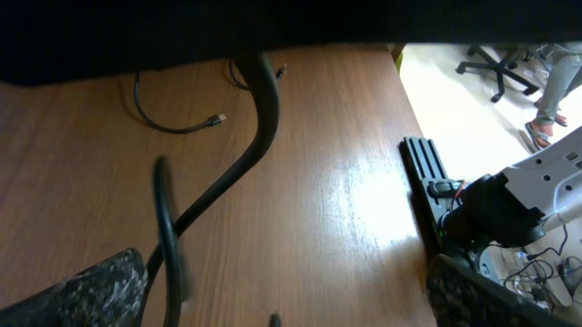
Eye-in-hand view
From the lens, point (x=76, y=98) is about 52.7cm away.
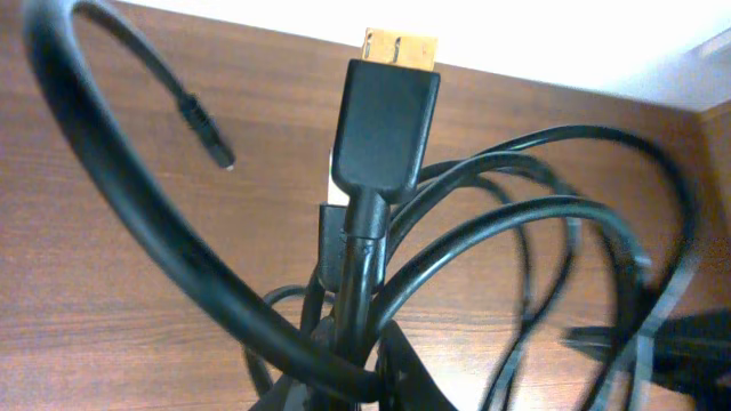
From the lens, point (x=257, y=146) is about 48.4cm away.
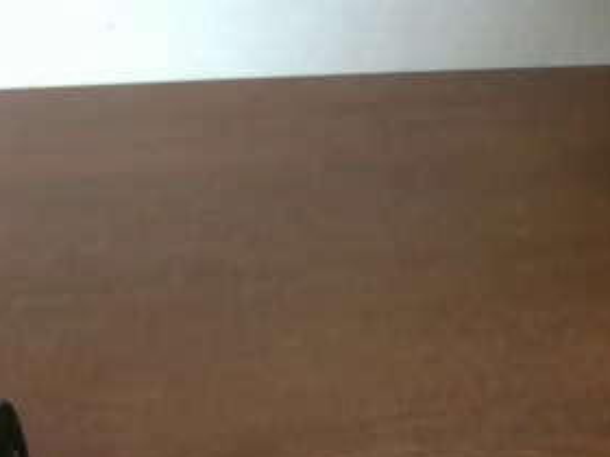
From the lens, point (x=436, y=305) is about 37.8cm away.
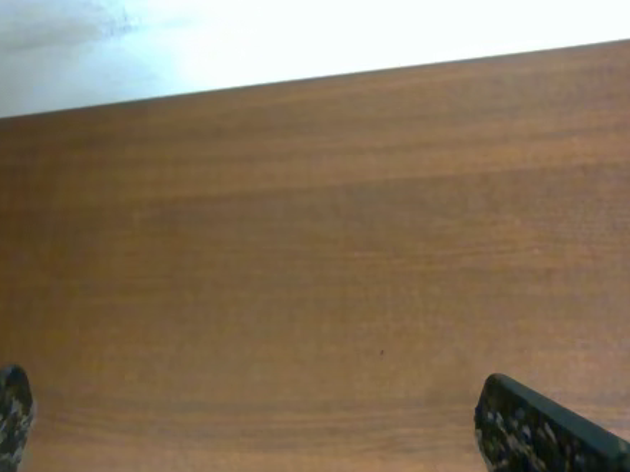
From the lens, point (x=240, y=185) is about 55.0cm away.
